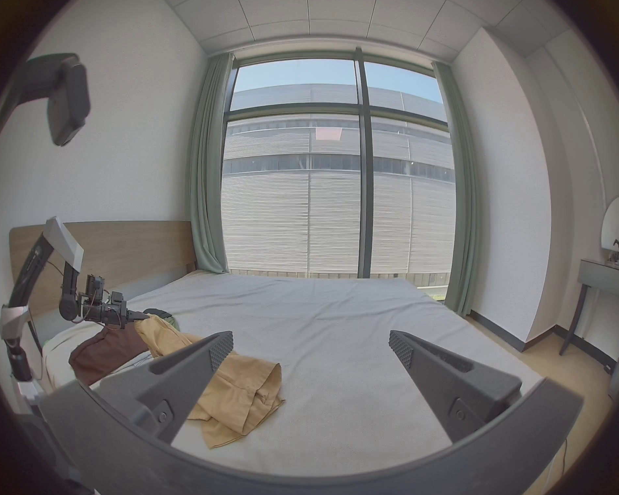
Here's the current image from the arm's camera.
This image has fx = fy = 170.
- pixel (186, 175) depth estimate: 1.34 m
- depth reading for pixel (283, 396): 0.35 m
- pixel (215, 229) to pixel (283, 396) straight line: 1.42 m
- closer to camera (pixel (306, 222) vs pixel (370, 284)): pixel (370, 284)
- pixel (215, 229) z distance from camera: 1.41 m
